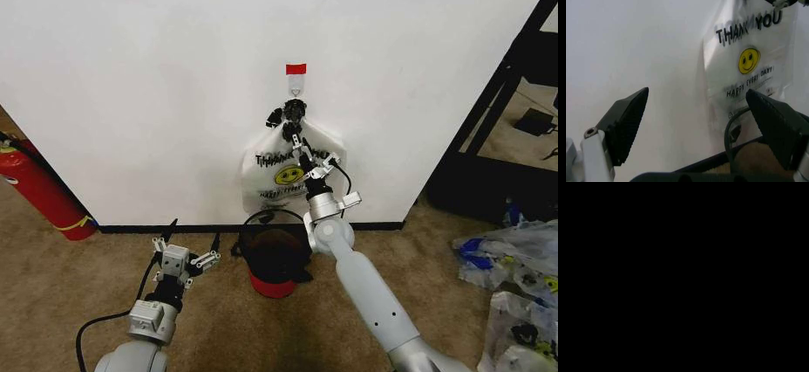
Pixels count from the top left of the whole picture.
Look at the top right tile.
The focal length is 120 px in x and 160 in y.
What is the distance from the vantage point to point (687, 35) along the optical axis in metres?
0.386

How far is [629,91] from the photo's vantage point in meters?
0.404

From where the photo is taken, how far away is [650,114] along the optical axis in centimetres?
44.1

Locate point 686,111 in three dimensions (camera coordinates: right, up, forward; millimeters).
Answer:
(-4, -58, 462)

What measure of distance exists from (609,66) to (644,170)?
0.337m

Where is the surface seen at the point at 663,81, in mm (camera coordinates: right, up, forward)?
(-80, 25, 414)

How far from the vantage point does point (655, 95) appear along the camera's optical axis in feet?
1.389

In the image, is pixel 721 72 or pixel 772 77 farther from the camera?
pixel 772 77

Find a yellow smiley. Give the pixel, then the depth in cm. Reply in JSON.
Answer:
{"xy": [749, 60], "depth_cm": 42.7}

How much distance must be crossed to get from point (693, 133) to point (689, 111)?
0.271ft

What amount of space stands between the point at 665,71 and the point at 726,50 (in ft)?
0.649

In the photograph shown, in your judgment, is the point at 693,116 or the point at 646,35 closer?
the point at 646,35

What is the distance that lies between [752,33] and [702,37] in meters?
0.172

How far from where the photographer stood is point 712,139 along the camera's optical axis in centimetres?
51.9

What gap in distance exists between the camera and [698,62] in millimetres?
416

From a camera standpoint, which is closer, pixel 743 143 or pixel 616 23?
pixel 616 23

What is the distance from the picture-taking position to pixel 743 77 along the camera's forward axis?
16.37 inches

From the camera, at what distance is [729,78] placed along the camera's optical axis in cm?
39.4
